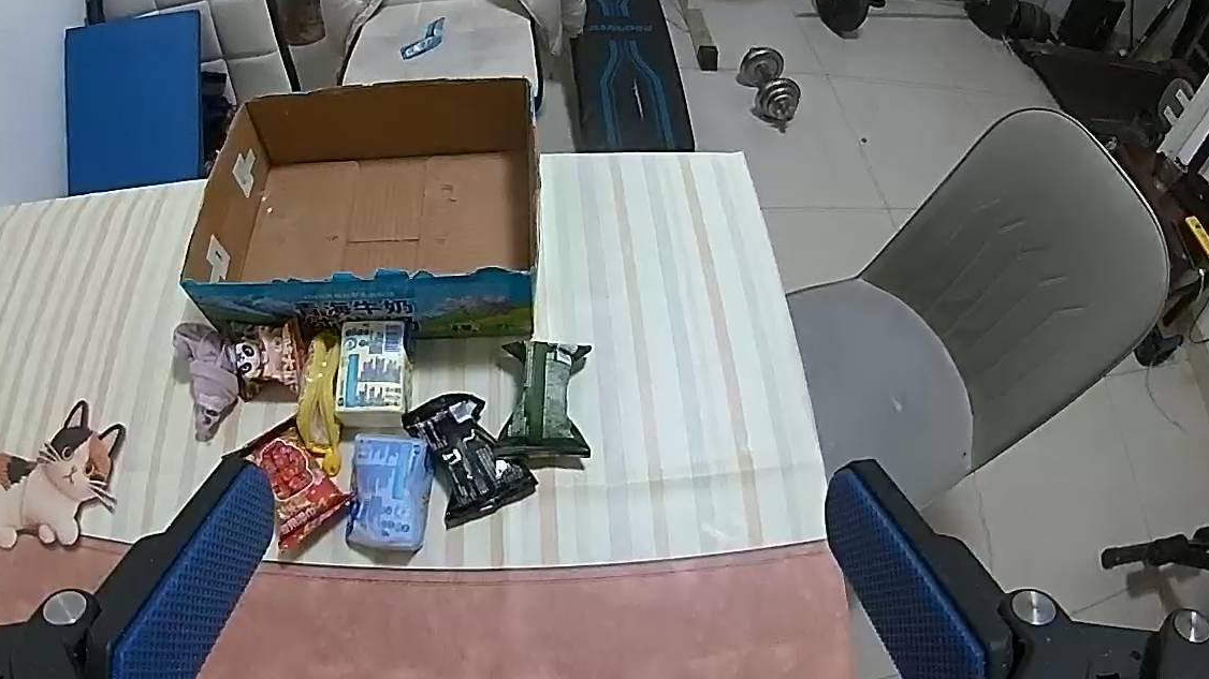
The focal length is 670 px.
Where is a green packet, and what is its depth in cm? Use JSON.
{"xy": [539, 429], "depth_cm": 51.9}
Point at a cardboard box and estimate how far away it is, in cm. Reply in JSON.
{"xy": [372, 202], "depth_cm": 68.7}
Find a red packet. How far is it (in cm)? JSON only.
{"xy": [306, 497], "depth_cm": 48.8}
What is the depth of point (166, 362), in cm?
57.8
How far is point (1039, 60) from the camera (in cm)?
200.3
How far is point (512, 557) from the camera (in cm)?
49.1
